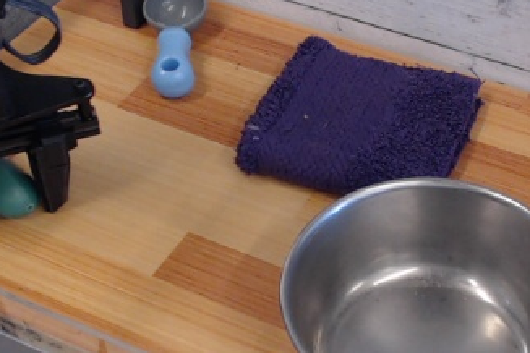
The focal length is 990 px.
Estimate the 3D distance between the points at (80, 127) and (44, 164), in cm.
2.4
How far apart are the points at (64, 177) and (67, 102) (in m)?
0.04
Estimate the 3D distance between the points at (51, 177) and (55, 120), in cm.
3.0
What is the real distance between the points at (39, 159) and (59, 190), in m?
0.03
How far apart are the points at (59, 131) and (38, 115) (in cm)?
1.4
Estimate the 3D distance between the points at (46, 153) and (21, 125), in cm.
1.9
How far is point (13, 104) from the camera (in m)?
0.44
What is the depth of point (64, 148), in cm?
45.5
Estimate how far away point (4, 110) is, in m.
0.43
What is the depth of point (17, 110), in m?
0.44
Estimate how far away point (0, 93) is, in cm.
42.1
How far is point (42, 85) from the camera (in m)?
0.45
